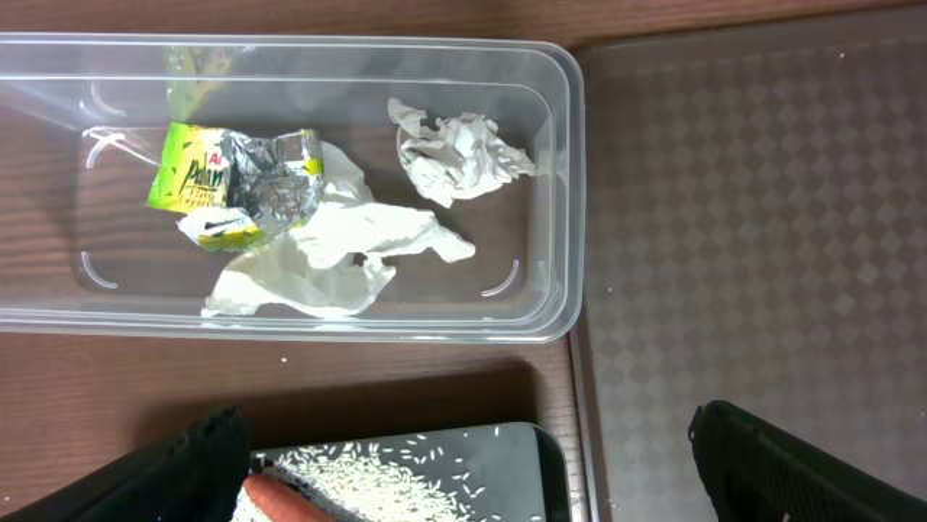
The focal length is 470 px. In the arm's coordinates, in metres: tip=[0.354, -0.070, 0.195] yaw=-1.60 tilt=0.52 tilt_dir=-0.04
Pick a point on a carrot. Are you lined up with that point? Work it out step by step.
Carrot: at (281, 502)
Spot straight below the gripper: (463, 334)
Gap right in the picture ~ -0.108 m
Gap up in the picture ~ -0.100 m
Picture right, in the arm's axes = (cos(yaw), sin(yaw)) = (cos(-1.60), sin(-1.60)) = (-0.029, -1.000)
Picture up, in the arm's axes = (-sin(yaw), cos(yaw)) = (1.000, -0.029)
Move = gap right * picture right + gap up * picture up = -0.108 * (-0.029, -1.000) + (-0.100) * (1.000, -0.029) = (-0.097, 0.111) m
Target = tip + move = (0.354, -0.070) + (-0.097, 0.111) = (0.257, 0.041) m
Length of the move = sqrt((-0.097)**2 + 0.111**2) = 0.147 m
Lined up (within 0.02 m)? 0.147 >= 0.02, so no
